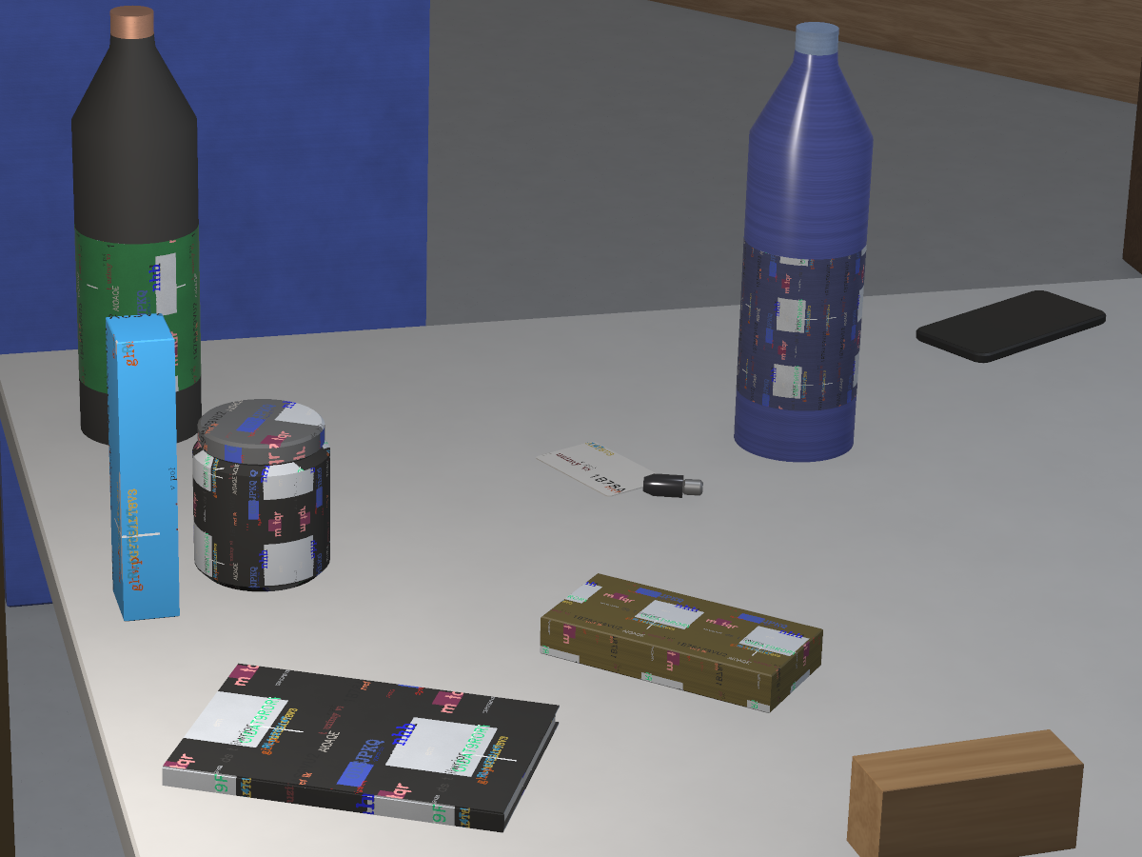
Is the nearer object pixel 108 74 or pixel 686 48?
pixel 108 74

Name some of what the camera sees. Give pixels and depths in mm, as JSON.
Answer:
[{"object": "plug", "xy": [671, 486], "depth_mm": 2300}, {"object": "book", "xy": [364, 747], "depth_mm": 1925}]

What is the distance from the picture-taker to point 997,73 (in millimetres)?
6068

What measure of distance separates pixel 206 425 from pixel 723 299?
9.234 feet

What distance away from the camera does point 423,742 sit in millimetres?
1933

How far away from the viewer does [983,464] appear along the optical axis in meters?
2.38

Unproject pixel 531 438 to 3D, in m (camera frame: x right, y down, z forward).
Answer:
(-0.029, 0.007, 2.402)

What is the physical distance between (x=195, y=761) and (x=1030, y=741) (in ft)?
1.57

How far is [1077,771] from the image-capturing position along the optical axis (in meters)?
1.84

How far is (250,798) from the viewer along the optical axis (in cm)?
188.9

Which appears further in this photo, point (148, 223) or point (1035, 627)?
point (148, 223)

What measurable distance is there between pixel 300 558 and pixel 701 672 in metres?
0.29

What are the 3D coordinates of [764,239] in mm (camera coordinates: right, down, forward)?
(137, -134, 2324)

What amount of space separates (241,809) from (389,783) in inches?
3.38

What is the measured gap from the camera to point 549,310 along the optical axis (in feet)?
15.87

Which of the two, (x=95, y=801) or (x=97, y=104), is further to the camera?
(x=95, y=801)

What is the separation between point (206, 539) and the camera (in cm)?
214.3

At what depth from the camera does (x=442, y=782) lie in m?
1.89
